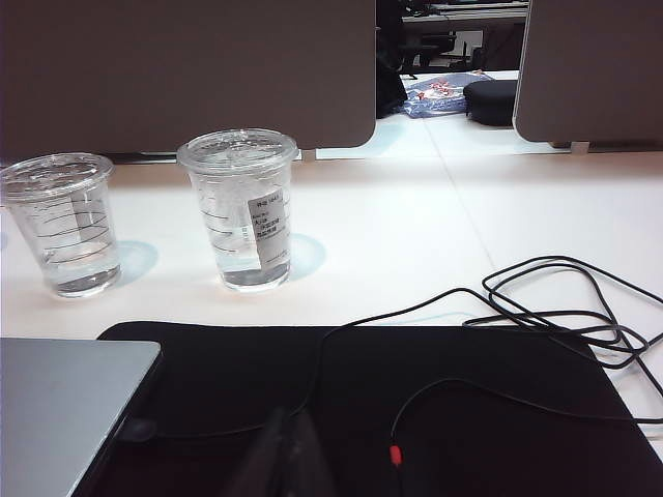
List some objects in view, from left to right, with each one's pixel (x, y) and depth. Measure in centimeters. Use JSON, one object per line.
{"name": "clear plastic cup", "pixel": [59, 203], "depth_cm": 37.2}
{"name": "silver laptop", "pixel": [63, 402], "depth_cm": 28.0}
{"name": "clear plastic cup", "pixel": [240, 178], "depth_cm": 36.0}
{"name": "clear plastic bag", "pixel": [442, 94], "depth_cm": 95.5}
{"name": "black desk mat", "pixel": [454, 441], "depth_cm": 26.6}
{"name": "black case", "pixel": [490, 103], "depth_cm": 83.0}
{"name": "black cable", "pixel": [613, 337], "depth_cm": 34.7}

